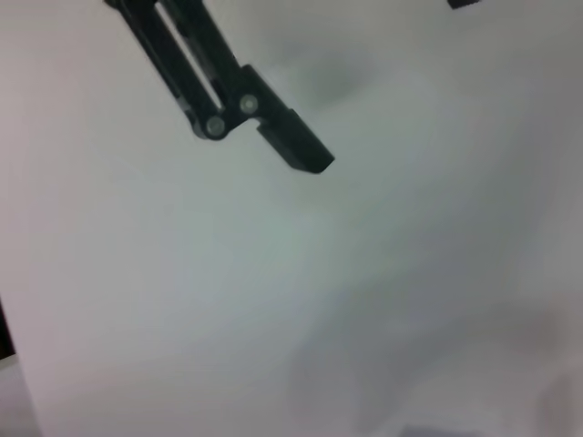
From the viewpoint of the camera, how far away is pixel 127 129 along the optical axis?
0.23 metres

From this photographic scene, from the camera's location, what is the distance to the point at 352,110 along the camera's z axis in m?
0.22

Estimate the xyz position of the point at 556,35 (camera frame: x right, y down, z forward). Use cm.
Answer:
(9.8, -7.1, 21.2)

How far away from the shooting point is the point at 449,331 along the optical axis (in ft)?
0.66

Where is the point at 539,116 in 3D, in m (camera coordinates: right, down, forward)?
(0.090, -0.040, 0.208)

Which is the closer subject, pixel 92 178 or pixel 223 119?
pixel 223 119

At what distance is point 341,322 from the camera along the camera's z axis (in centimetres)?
20.6

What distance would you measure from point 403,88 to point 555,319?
0.10 m

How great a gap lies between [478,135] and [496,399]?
0.10 metres

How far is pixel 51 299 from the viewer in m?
0.22

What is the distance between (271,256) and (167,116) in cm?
7.3

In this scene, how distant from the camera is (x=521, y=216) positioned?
8.01 inches

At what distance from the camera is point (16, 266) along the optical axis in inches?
8.91

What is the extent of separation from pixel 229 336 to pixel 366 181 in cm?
7.9

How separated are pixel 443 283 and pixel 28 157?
176 mm

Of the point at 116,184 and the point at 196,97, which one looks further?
the point at 116,184

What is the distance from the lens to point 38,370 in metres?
0.22

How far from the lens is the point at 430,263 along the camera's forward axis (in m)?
0.20

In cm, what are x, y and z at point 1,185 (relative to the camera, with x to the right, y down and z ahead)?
(-12.4, -1.5, 23.3)

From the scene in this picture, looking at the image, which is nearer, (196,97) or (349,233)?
(196,97)

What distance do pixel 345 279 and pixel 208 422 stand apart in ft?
0.24
